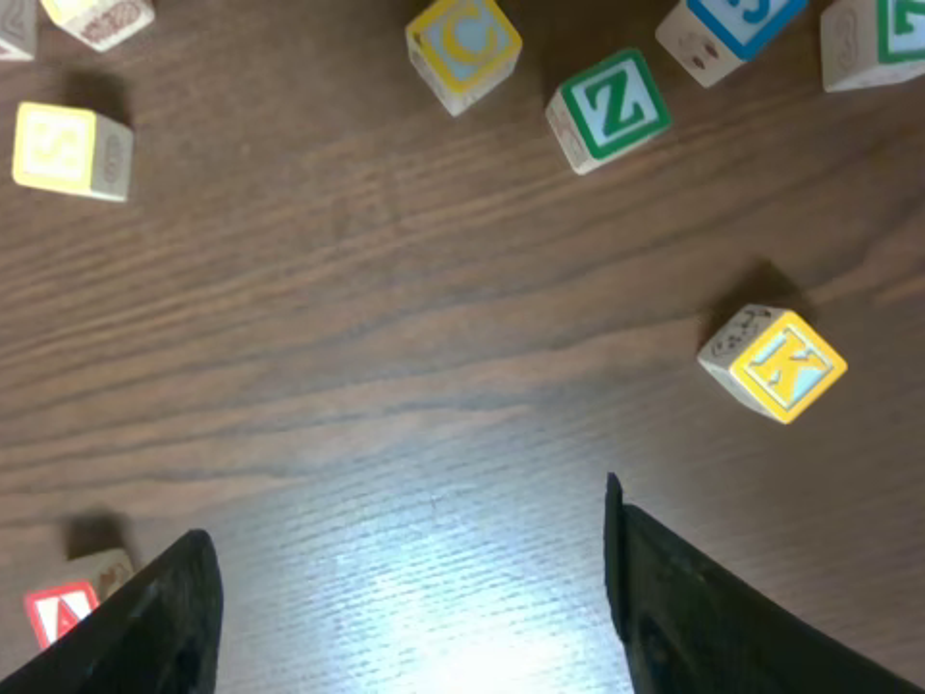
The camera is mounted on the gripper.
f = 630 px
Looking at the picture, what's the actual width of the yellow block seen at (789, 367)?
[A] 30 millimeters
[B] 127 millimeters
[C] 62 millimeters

[A] 30 millimeters

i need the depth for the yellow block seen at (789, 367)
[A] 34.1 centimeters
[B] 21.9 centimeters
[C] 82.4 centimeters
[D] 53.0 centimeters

[B] 21.9 centimeters

